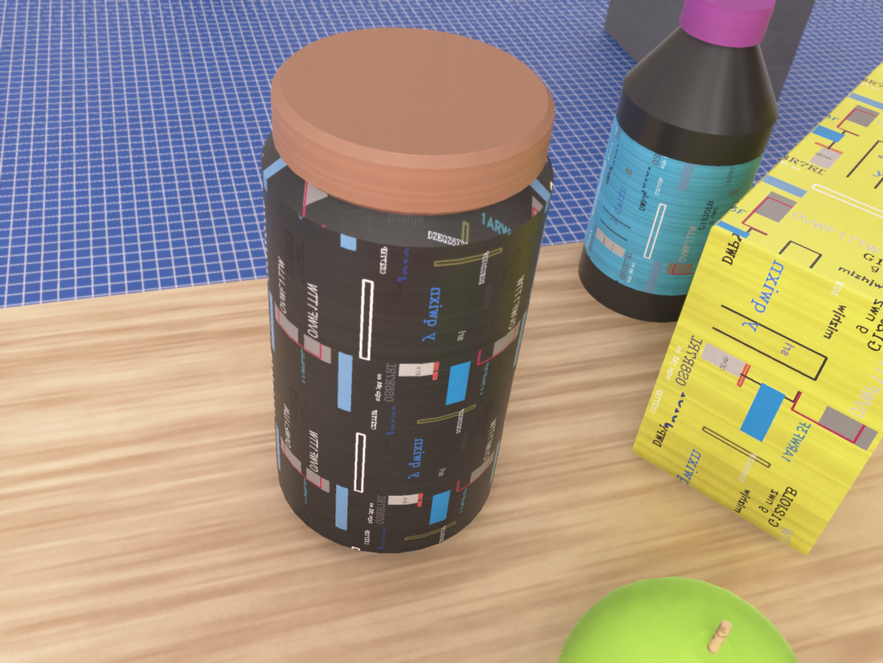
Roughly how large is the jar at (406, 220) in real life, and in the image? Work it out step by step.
Physical size ≈ 15.0 cm
Opposite edges: (403, 552), (409, 28)
Size in pixels = √((409 - 403)² + (552 - 28)²) = 524 px
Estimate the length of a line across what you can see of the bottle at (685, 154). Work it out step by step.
Physical size ≈ 5.6 cm
Opposite edges: (610, 135), (756, 172)
Size in pixels = √((756 - 610)² + (172 - 135)²) = 151 px
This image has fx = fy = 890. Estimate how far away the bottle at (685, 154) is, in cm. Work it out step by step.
Distance from the camera = focal length × physical size / size in pixels = 890 × 5.6 / 151 = 33.0 cm
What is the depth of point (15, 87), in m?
1.710
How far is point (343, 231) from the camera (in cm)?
19.5
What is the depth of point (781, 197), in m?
0.267
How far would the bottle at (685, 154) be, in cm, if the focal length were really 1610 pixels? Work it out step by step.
Distance from the camera = focal length × physical size / size in pixels = 1610 × 5.6 / 151 = 59.7 cm
